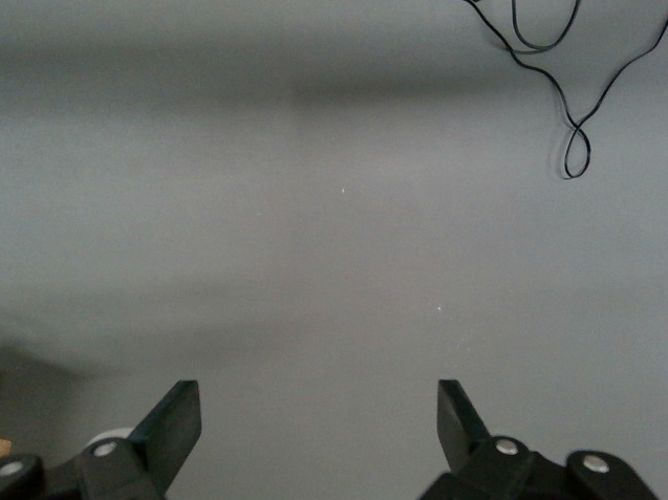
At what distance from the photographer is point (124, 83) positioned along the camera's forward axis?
0.550m

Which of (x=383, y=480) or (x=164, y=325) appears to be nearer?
(x=164, y=325)

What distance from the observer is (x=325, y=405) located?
0.654m

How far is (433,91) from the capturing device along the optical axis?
1.866ft

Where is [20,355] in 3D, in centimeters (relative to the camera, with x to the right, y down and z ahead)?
(-48.0, 16.2, 61.9)

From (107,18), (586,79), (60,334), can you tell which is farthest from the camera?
(60,334)

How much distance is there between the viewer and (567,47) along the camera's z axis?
0.565 m

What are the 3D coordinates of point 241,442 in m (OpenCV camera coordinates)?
(-0.151, 0.316, 0.661)

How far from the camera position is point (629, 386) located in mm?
672

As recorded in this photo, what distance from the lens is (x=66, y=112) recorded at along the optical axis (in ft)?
1.819

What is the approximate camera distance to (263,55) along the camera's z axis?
0.551 metres

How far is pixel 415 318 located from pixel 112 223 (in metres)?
0.472

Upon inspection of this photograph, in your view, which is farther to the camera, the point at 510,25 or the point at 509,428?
the point at 509,428

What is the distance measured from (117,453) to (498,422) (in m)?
0.701

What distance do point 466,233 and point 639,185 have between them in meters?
0.274

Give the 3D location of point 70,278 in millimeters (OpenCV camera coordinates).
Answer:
(-389, 42, 598)

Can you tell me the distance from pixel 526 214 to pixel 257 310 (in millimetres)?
433

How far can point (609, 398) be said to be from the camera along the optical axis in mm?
675

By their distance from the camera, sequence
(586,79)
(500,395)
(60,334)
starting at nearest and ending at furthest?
(586,79), (60,334), (500,395)

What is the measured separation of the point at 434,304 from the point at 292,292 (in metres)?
0.221

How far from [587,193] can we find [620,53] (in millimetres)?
198

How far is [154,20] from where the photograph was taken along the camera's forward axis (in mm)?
537
